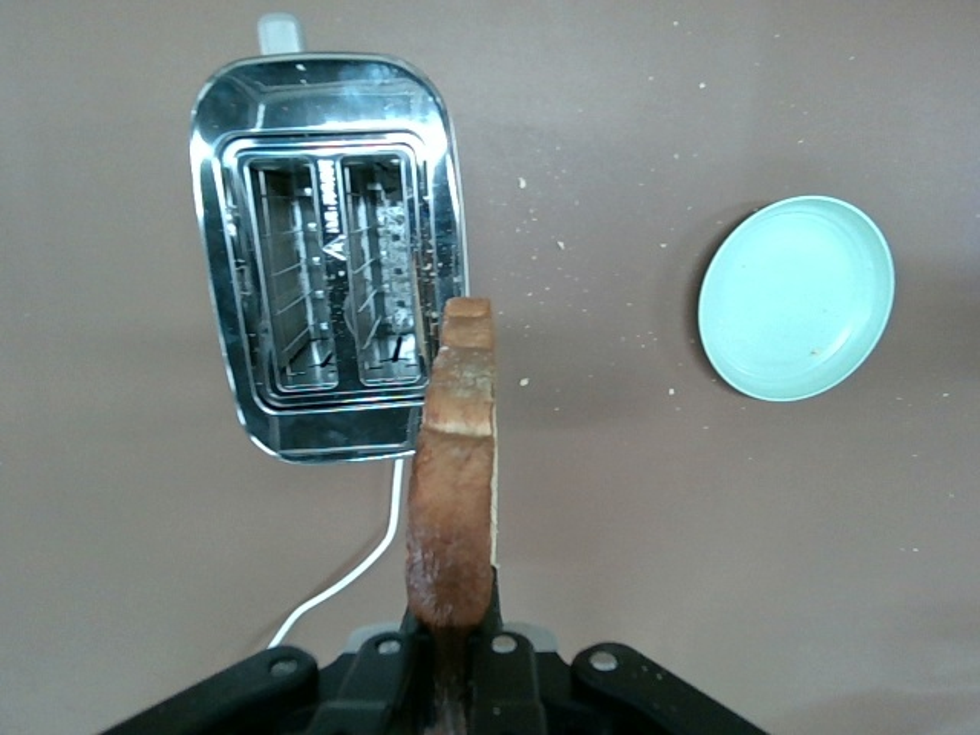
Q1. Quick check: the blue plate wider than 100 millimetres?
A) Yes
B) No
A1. A

